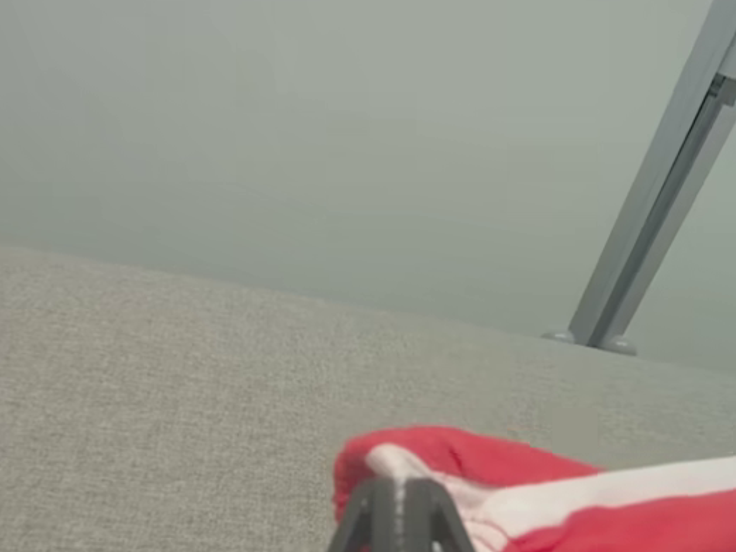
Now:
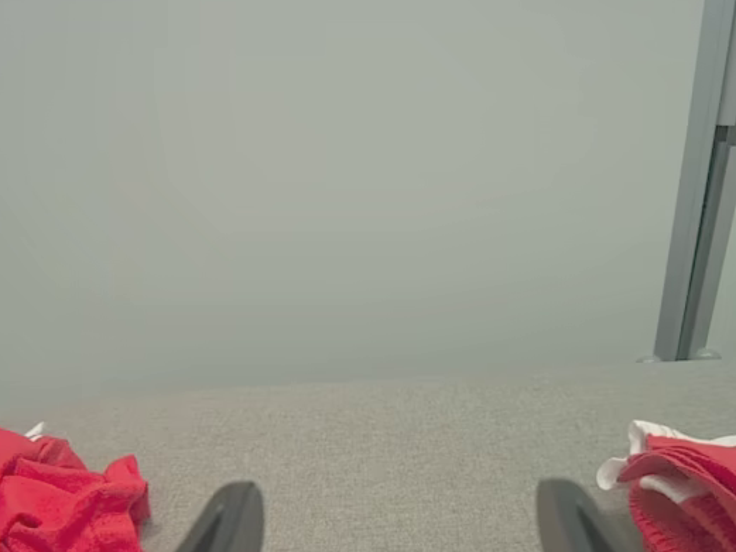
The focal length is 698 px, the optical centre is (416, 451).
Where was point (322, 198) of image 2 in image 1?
[202, 4]
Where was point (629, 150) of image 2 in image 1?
[612, 69]
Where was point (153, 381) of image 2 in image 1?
out of view
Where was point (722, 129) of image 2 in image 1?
[720, 81]
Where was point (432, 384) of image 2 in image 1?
[305, 312]
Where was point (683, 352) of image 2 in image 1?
[597, 336]
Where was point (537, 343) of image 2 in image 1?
[441, 282]
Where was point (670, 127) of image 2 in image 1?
[667, 56]
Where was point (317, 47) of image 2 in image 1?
out of view
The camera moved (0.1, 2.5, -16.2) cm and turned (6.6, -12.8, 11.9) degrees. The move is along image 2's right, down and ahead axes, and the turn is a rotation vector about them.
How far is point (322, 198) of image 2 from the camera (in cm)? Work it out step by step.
Match in image 1: (202, 4)
Lens distortion: too large to triangulate
Depth ~ 71.4 cm
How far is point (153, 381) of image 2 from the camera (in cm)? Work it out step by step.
Match in image 1: out of view, so can't triangulate
Depth ~ 80.6 cm
